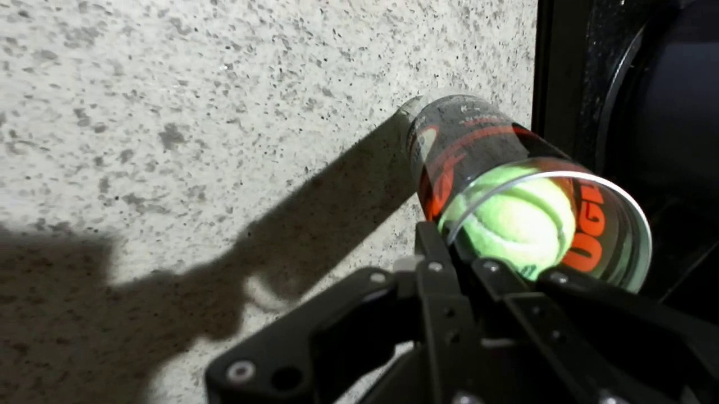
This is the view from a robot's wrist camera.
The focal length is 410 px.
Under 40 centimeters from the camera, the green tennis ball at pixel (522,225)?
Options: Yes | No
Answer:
Yes
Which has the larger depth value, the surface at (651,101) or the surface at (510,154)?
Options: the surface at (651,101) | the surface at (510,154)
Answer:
the surface at (651,101)
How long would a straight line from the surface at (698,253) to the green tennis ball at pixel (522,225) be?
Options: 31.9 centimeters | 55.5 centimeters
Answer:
55.5 centimeters
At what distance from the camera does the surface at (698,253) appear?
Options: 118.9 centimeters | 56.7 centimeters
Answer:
56.7 centimeters
